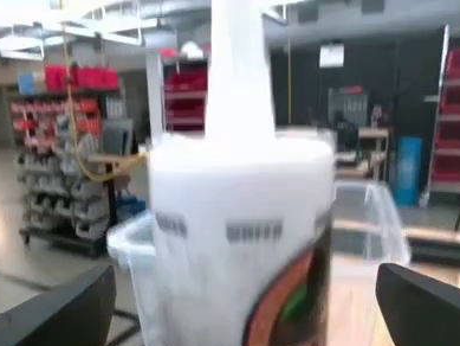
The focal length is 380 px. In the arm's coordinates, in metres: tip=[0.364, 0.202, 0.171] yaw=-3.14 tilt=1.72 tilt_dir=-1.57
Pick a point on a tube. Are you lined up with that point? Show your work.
Tube: pixel (241, 261)
Where the gripper would land, going straight down: (250, 283)
Error right in the image ≈ -0.004 m
Error up in the image ≈ -0.023 m, ignoring height (the point only appears above the landing spot because of the viewpoint)
Image right, in the arm's axes = (cos(yaw), sin(yaw)) = (cos(-3.14), sin(-3.14)) = (-1.000, -0.002)
Image up, in the arm's axes = (-sin(yaw), cos(yaw)) = (0.002, -1.000)
Move = error right × image right + error up × image up = -0.004 × (-1.000, -0.002) + (-0.023) × (0.002, -1.000) = (0.004, 0.023) m
Target = tip + move = (0.364, 0.202) + (0.004, 0.023) = (0.368, 0.225) m
Length of the move = √(0.004² + 0.023²) = 0.023 m
Lined up (within 0.02 m)? 0.023 ≥ 0.02, so no
